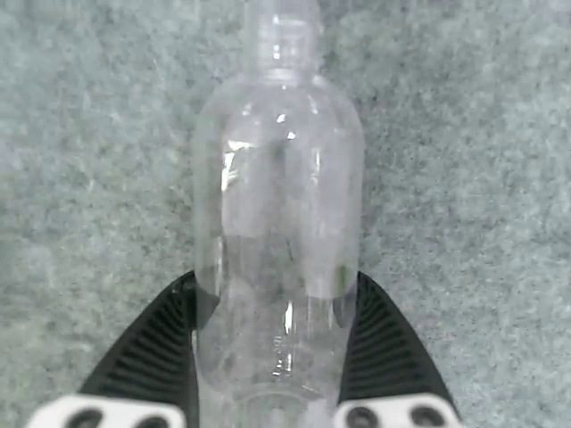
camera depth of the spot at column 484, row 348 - 137 millimeters
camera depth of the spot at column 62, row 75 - 113 millimeters
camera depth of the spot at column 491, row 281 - 133 millimeters
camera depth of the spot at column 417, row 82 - 121 millimeters
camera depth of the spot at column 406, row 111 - 122 millimeters
